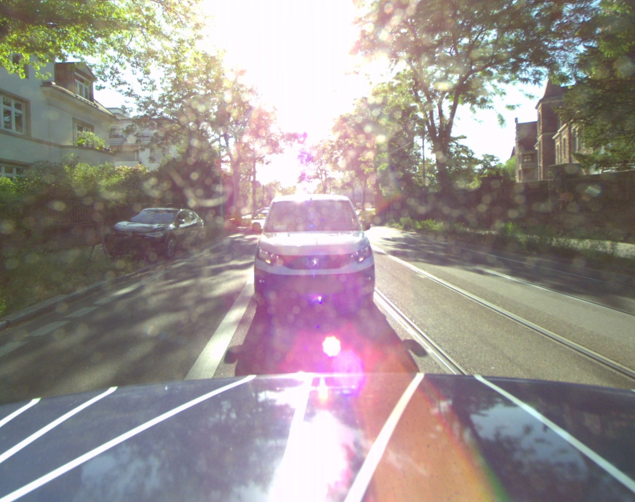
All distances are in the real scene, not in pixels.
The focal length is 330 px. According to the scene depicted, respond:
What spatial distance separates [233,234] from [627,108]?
20.0m

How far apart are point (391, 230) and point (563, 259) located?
12750 mm

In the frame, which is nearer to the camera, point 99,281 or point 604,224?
point 99,281

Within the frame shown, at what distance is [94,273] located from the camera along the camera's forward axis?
23.5ft

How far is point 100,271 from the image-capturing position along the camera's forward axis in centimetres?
779

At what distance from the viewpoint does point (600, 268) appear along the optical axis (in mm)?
7869

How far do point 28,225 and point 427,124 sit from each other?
15871mm

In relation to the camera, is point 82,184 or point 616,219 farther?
point 82,184

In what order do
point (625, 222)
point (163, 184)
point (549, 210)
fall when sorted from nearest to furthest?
point (625, 222) → point (549, 210) → point (163, 184)

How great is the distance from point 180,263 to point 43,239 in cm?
452

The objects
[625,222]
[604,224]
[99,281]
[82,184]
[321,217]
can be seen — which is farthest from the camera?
[82,184]

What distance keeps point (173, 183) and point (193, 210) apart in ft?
9.05

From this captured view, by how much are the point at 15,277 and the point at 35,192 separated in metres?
6.04

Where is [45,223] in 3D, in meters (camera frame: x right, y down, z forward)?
(-9.39, -0.97, 11.00)

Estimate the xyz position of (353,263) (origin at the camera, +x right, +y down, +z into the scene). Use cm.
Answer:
(47, 15, 446)

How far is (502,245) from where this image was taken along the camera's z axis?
11313 millimetres

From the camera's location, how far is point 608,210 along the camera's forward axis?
1103cm

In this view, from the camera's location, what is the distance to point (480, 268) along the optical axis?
880 cm

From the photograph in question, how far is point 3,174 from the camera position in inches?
569

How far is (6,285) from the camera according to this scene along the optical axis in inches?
226

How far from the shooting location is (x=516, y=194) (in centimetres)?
1549

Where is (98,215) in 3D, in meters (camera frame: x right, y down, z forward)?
(-9.12, -1.51, 13.29)

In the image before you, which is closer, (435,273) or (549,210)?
(435,273)
